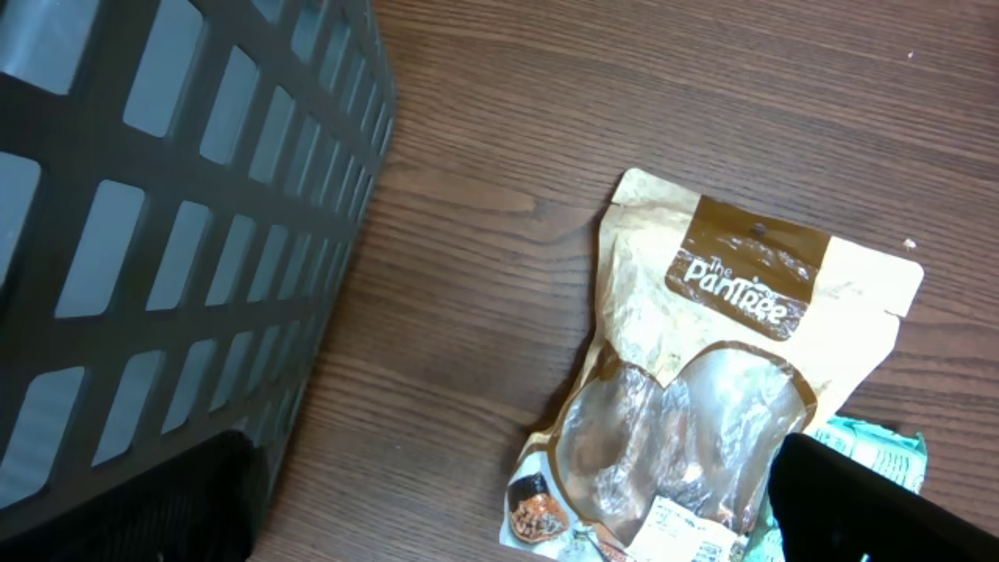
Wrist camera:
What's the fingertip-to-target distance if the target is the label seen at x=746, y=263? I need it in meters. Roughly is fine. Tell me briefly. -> About 0.21 metres straight-line.
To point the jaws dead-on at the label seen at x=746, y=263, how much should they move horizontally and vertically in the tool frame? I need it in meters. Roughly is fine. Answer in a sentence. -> To line the gripper up with the label seen at x=746, y=263 in its own frame, it should move 0.13 metres to the right and 0.03 metres down.
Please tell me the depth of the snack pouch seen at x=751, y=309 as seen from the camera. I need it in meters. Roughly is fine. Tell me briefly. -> Roughly 0.26 metres from the viewpoint.
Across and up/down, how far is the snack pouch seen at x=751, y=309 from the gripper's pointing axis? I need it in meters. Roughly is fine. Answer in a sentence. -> Go 0.13 metres to the right and 0.05 metres down.
